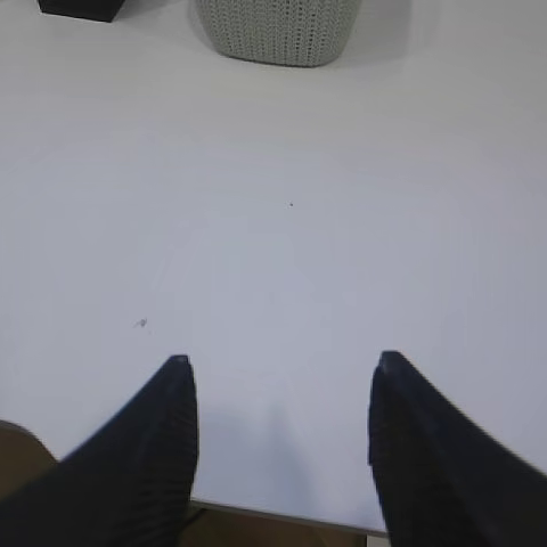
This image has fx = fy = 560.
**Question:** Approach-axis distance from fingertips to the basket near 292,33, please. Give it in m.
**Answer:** Around 0.406 meters.

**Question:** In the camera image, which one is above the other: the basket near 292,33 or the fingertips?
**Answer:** The basket near 292,33.

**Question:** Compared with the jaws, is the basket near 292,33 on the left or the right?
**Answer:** Right.

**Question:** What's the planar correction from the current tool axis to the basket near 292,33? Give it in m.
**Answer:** Right: 0.018 meters, up: 0.045 meters.

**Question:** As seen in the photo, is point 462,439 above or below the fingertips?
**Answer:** Below.

